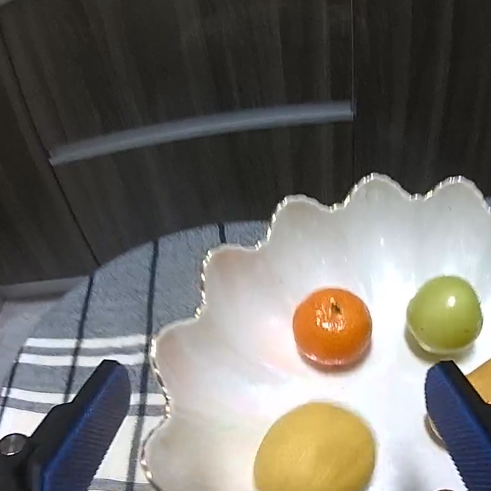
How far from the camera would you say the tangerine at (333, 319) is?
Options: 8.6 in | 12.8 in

8.6 in

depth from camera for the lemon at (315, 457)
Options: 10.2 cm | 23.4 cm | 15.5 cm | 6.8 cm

15.5 cm

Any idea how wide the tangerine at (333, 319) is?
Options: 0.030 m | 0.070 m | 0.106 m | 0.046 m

0.046 m

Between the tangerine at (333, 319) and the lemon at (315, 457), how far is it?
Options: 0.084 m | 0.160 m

0.084 m

